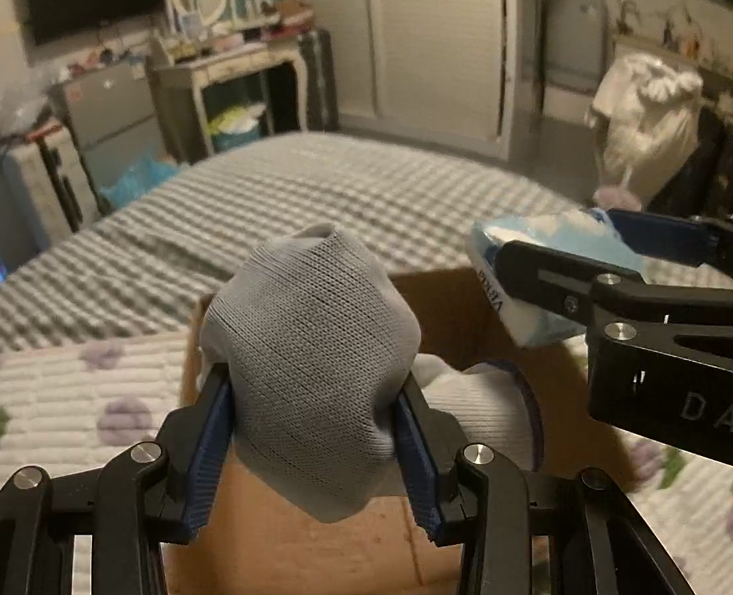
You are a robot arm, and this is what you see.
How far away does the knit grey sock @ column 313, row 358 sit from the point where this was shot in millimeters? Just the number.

101

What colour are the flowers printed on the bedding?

Purple

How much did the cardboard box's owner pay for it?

The price paid for the box cannot be determined from the photograph.

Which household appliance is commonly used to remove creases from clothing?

An iron

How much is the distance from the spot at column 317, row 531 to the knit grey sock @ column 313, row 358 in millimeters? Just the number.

186

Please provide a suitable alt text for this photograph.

A gripper holds a knitted item above an open cardboard box on a bed, while a second gripper holds a soft packet nearby.

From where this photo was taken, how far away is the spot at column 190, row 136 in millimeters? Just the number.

1813

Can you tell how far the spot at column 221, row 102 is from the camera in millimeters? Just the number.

1956

